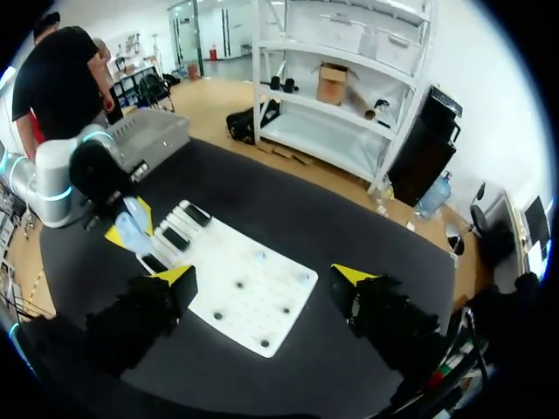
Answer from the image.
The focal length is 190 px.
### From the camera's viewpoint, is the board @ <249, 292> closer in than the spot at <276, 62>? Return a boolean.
True

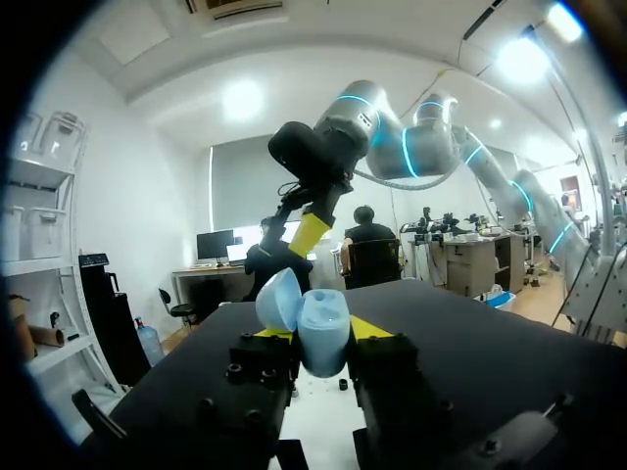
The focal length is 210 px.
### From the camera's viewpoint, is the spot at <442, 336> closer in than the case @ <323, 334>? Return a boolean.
False

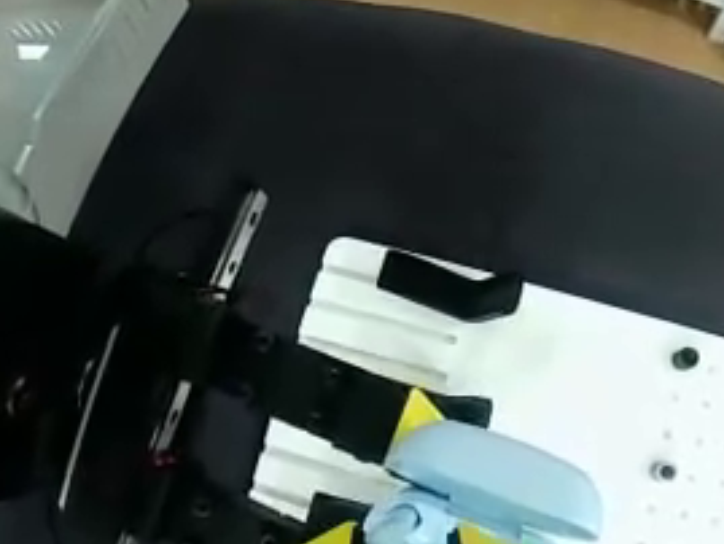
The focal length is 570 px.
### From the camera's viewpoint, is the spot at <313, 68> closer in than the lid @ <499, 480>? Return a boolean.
False

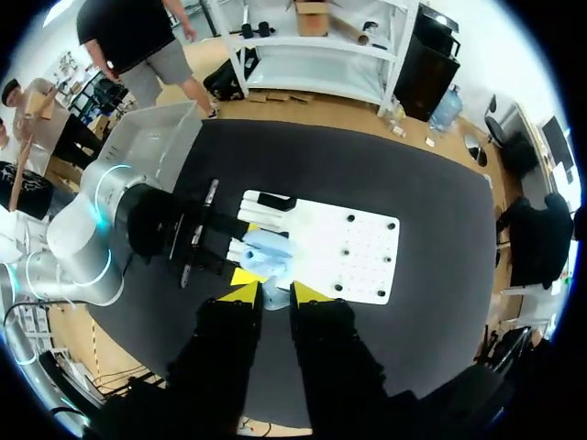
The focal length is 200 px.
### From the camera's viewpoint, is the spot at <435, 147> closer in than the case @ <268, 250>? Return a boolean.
False

